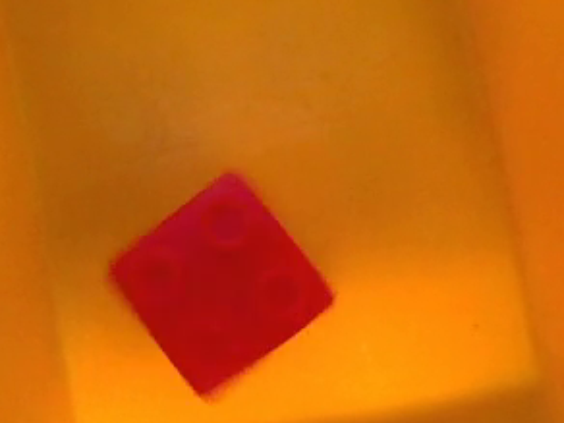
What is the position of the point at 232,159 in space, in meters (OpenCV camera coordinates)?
(-0.011, -0.011, 0.162)

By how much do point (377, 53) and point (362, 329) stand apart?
0.06 m

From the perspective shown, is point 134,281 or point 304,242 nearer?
point 134,281

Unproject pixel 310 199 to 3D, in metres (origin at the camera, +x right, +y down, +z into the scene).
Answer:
(0.006, -0.002, 0.161)

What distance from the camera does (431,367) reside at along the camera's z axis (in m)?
0.16

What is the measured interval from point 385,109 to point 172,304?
0.203ft

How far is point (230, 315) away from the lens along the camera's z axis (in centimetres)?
13.7

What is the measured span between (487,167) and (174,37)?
72mm

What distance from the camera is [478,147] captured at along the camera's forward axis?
0.531 feet

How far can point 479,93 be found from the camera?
0.16m

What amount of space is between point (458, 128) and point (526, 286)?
0.04m

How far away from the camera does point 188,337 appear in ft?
0.45

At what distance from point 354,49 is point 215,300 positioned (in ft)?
0.21

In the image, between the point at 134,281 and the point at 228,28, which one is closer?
the point at 134,281

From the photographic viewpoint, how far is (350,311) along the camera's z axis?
0.16 metres

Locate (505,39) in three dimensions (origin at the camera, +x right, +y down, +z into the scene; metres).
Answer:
(0.042, -0.032, 0.144)

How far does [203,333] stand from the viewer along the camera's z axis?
0.14 meters

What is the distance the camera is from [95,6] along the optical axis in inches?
6.41

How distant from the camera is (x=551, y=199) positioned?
0.14 m

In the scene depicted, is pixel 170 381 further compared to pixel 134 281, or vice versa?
pixel 170 381

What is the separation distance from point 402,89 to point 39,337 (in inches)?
3.56
